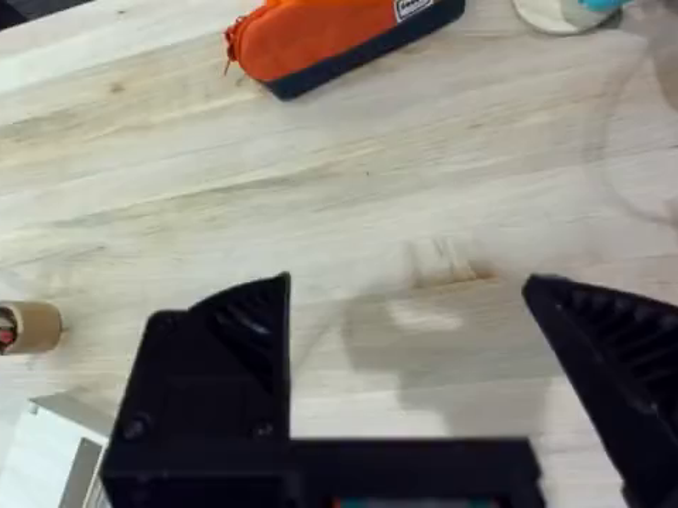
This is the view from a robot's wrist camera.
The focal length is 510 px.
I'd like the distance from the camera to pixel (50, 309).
Maybe 55.1 centimeters.

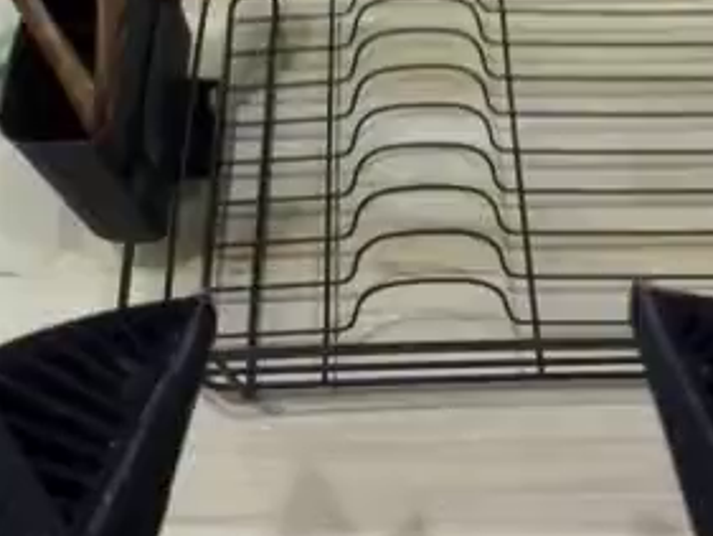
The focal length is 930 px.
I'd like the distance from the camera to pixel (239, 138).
Maybe 55.2 centimeters.

